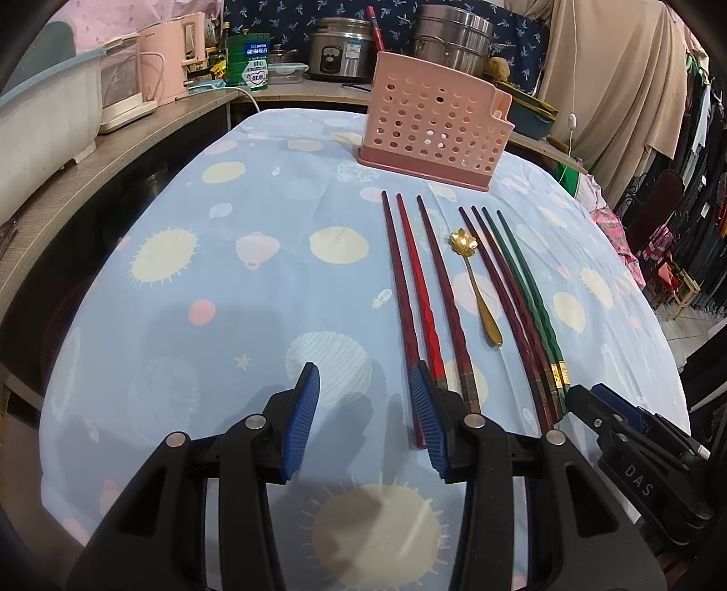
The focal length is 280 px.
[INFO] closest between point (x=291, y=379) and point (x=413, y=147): point (x=291, y=379)
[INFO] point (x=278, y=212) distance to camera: 9.1 in
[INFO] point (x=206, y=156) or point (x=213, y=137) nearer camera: point (x=206, y=156)
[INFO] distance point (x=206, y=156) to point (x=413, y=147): 10.5 in
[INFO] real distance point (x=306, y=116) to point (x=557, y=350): 21.0 in
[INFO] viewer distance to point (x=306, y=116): 17.5 in
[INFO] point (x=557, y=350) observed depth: 6.9 in
